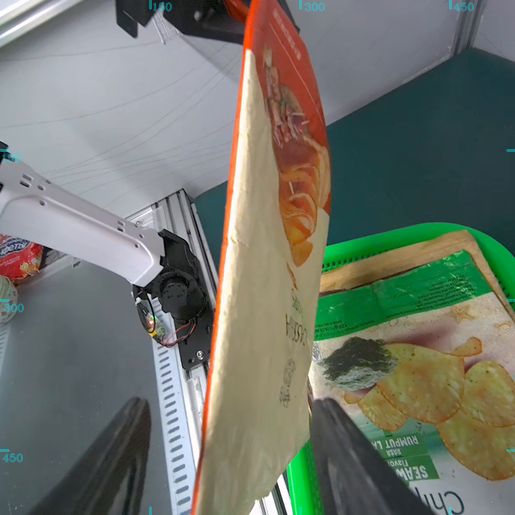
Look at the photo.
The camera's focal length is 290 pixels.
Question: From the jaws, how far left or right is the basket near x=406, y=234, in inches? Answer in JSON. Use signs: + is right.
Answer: {"right_in": 9}

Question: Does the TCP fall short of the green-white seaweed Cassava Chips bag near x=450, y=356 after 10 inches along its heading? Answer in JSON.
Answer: {"estimate": false}

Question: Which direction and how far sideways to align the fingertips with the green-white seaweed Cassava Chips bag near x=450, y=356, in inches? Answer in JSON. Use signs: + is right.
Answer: {"right_in": 8}

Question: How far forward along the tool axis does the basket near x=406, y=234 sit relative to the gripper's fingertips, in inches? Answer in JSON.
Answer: {"estimate_in": 11}

